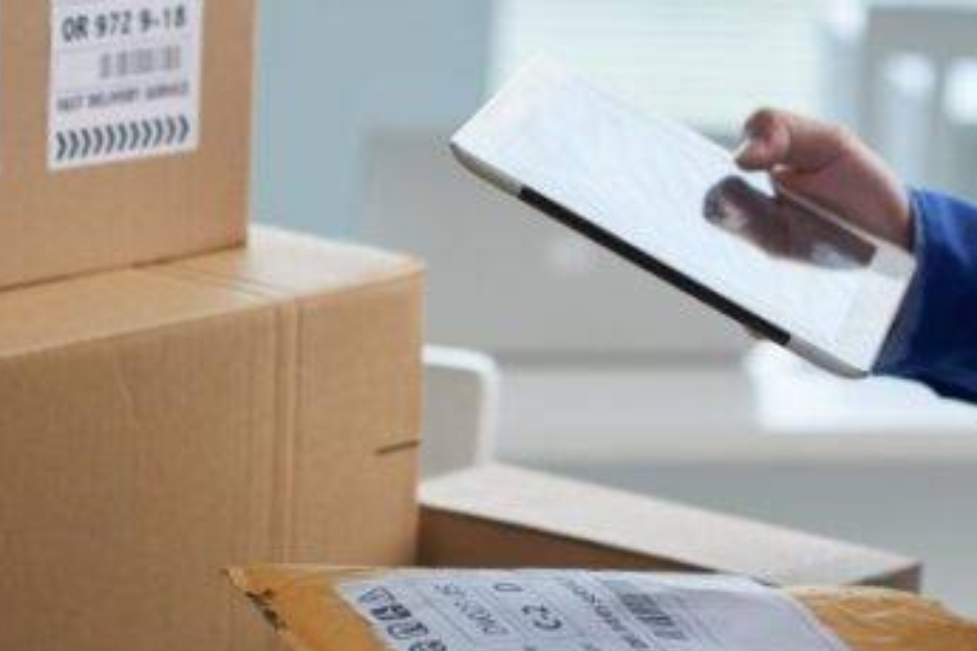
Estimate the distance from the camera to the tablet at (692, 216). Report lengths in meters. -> 1.89
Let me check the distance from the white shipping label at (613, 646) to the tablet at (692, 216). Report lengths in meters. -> 0.27
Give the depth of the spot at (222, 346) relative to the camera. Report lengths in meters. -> 1.83
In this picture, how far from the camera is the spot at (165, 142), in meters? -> 1.87
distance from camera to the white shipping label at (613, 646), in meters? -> 1.69
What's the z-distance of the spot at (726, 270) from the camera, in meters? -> 1.85
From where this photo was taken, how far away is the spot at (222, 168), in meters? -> 1.91
